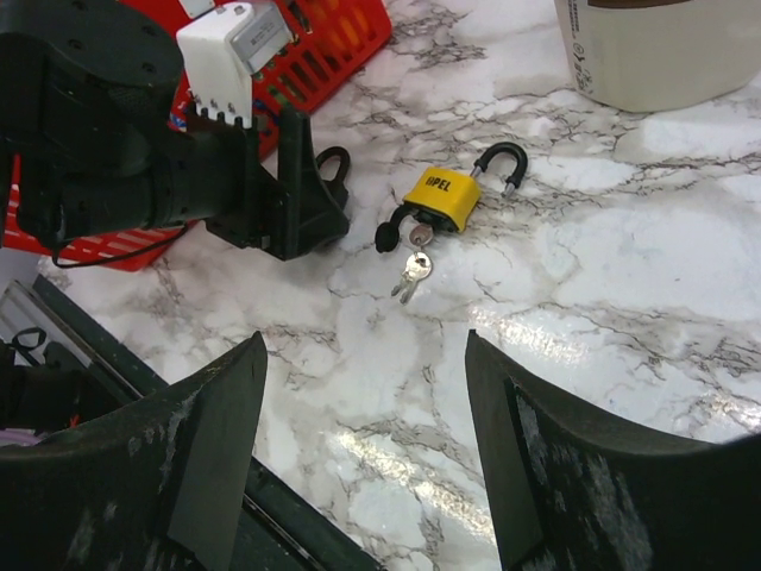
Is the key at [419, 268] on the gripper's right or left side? The side of the gripper that the key at [419, 268] is on is the right.
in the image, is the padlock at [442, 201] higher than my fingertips Yes.
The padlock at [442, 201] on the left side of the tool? no
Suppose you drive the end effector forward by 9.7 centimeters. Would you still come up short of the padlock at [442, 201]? yes
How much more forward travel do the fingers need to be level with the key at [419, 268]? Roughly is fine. The key at [419, 268] lies ahead of the gripper tips, along the gripper axis, by 0.16 meters.
